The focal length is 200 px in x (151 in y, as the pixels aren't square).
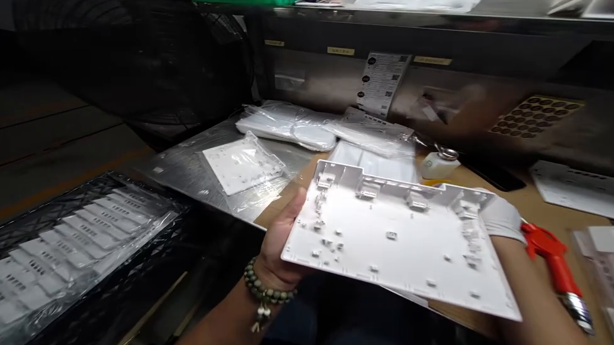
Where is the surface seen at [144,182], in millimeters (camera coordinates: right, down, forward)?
(-527, 38, 653)

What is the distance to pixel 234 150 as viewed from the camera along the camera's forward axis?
1.846ft

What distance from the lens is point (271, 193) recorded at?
1.504 ft

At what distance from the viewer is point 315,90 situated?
0.649m

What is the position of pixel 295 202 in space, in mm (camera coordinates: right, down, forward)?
(-13, 45, 243)

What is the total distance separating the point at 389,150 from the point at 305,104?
349 millimetres

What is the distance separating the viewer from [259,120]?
59.1 cm

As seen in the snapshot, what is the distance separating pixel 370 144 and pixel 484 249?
0.363m

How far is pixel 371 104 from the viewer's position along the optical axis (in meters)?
0.526

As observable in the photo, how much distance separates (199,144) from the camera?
1.939 ft

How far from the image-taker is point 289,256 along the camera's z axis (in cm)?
22.2

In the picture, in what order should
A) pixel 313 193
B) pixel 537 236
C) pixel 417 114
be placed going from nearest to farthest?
pixel 313 193
pixel 537 236
pixel 417 114

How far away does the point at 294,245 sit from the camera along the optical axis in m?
0.230

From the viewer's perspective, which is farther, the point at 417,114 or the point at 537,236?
the point at 417,114

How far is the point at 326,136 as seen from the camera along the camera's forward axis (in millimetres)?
551

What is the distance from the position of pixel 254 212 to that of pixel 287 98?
0.507 meters

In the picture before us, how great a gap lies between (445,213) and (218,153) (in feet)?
1.784

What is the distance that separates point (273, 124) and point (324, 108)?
0.197 meters

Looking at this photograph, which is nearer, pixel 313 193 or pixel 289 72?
pixel 313 193

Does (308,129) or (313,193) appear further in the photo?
(308,129)

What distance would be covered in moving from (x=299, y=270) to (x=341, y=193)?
124 millimetres

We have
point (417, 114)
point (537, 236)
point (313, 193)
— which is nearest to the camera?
point (313, 193)

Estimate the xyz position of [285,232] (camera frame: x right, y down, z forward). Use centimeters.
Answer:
(-2.5, 8.7, 23.4)
